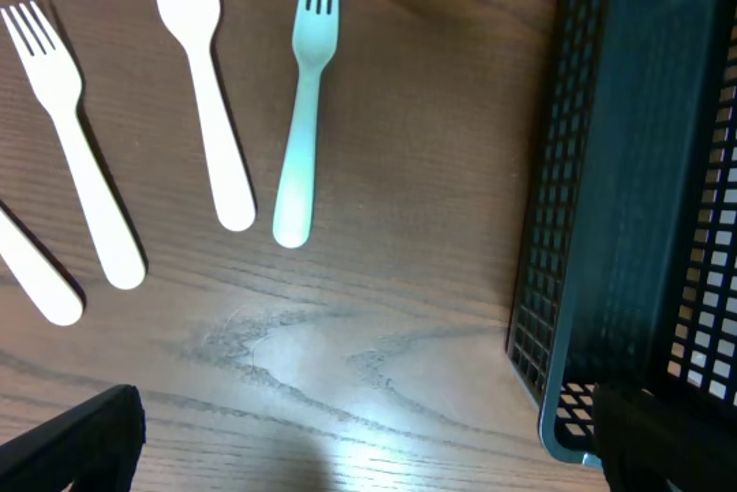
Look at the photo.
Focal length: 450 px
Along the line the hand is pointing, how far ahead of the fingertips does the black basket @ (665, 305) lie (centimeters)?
17.6 cm.

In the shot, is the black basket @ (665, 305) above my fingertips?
Yes.

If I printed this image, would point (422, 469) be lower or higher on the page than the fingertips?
In the image, point (422, 469) appears lower than the fingertips.

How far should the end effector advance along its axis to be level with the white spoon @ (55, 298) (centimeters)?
I'd say 15.0 cm.

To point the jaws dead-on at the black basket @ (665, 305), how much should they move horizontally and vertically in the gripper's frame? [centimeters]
In the gripper's frame, pointing the fingers straight at the black basket @ (665, 305) calls for a shift of 18.9 cm right and 9.2 cm down.

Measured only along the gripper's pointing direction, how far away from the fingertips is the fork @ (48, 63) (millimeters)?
The fork @ (48, 63): 193 mm.

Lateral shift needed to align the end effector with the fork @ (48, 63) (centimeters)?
Roughly 18.6 cm left.

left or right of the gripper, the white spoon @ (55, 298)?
left

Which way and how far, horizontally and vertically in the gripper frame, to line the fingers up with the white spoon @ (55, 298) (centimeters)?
Aligning the claw with the white spoon @ (55, 298) in the gripper's frame takes 19.4 cm left and 7.0 cm down.

